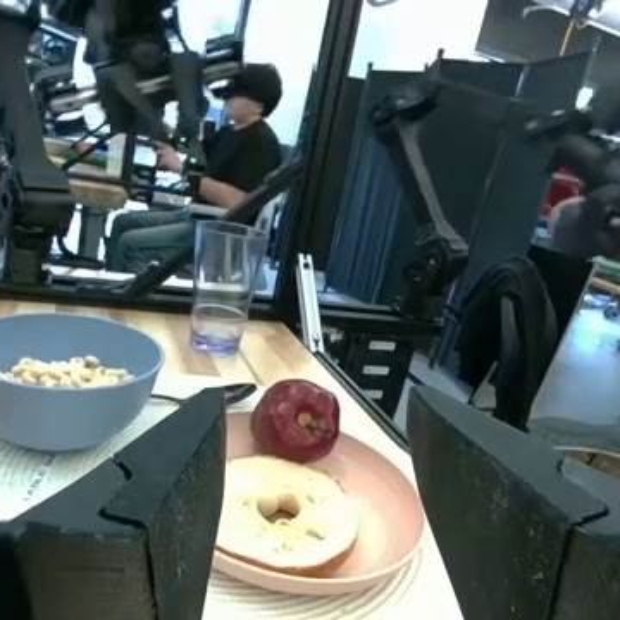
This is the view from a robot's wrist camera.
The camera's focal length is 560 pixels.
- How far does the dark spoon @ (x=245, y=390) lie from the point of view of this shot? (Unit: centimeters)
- 56.8 centimeters, roughly.
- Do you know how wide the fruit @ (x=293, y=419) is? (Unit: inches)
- 2.5 inches
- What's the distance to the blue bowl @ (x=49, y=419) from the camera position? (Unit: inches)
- Approximately 14.9 inches.
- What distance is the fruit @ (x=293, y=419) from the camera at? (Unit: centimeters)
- Close to 41.2 centimeters.
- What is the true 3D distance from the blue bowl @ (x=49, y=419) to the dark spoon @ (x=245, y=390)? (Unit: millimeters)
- 228 millimeters
